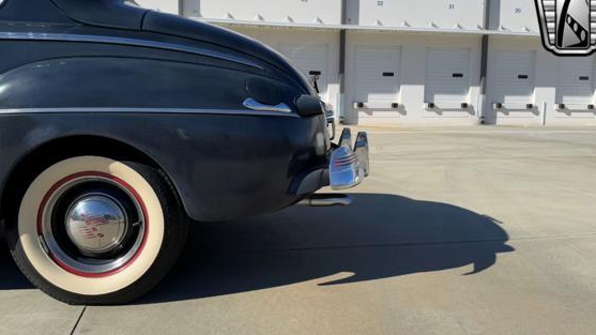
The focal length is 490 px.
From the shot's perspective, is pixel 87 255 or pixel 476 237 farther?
pixel 476 237

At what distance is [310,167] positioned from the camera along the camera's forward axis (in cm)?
291

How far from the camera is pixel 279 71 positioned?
9.56 feet

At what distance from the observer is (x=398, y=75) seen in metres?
19.0

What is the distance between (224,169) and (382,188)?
3832mm

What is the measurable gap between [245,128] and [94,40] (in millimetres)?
906

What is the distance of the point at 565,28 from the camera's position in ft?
67.9

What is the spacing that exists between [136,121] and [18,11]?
860 mm

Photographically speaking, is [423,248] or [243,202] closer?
[243,202]

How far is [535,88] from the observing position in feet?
66.7

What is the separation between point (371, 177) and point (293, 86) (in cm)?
421

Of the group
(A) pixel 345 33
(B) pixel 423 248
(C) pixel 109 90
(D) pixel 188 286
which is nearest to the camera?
(C) pixel 109 90

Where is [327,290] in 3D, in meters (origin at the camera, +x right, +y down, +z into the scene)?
(0.18, 0.76, 3.06)

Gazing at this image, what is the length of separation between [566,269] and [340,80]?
1535cm

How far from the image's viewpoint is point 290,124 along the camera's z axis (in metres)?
2.77

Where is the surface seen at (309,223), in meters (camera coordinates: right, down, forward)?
(0.11, 0.51, 4.53)

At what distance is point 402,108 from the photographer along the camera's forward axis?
19185 mm

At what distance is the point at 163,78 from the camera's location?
8.35 feet

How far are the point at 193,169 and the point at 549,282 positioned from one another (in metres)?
2.43

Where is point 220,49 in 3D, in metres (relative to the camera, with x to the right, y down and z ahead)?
(-0.43, -0.65, 2.71)

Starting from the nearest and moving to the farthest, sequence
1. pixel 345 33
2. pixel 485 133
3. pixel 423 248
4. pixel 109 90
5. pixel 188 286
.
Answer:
pixel 109 90, pixel 188 286, pixel 423 248, pixel 485 133, pixel 345 33

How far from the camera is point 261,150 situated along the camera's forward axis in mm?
2662
